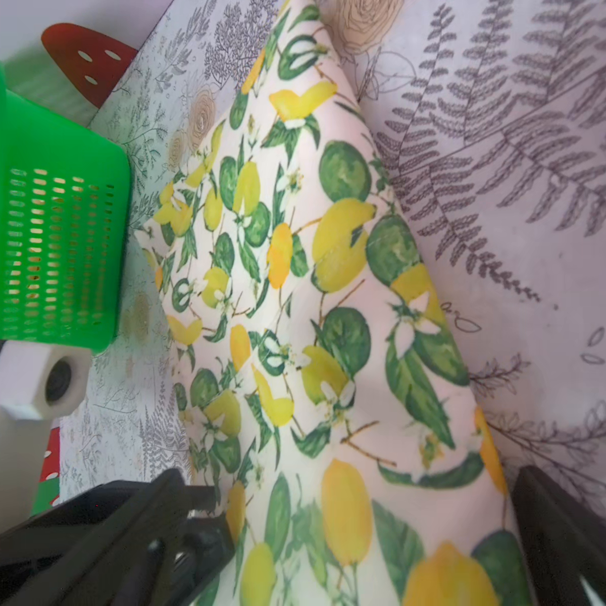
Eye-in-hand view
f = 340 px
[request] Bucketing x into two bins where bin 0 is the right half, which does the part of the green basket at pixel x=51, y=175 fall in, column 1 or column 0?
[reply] column 1
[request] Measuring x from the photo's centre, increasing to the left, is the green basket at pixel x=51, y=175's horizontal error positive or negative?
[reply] positive
